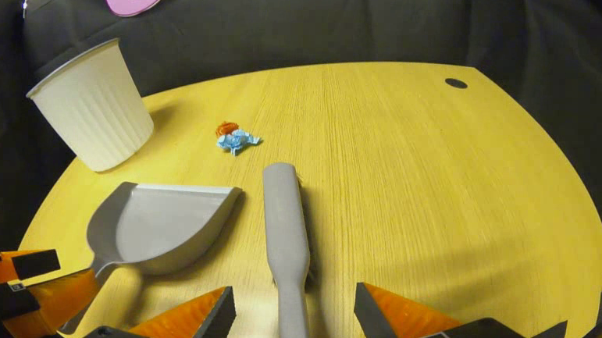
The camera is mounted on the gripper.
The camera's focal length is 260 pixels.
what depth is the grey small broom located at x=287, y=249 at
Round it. Approximately 20cm
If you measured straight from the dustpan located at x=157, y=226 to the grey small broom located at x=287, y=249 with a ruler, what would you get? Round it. Approximately 20cm
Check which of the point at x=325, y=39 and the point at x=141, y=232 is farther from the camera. The point at x=325, y=39
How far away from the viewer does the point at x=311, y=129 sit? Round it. Approximately 40cm
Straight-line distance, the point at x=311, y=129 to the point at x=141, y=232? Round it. Approximately 31cm
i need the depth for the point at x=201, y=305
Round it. Approximately 11cm
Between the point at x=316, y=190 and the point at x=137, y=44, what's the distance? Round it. Approximately 78cm
